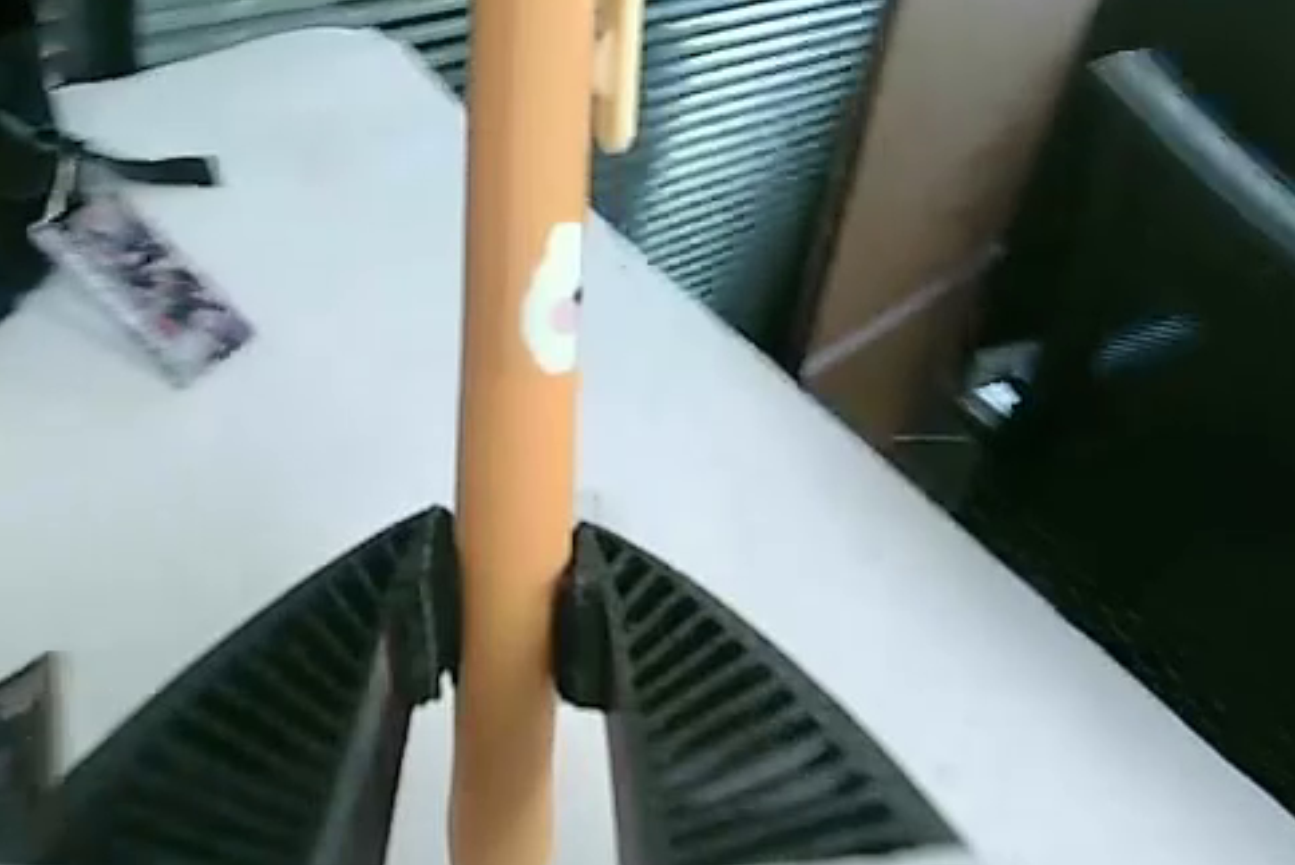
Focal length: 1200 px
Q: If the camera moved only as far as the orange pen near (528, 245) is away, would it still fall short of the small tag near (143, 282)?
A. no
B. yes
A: B
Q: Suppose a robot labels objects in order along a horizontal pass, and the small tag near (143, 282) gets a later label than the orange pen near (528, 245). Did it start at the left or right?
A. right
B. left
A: A
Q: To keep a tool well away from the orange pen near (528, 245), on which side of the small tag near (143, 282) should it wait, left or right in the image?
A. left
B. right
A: A
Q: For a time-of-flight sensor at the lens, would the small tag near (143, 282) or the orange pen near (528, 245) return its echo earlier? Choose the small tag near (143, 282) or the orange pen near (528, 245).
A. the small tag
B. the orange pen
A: B
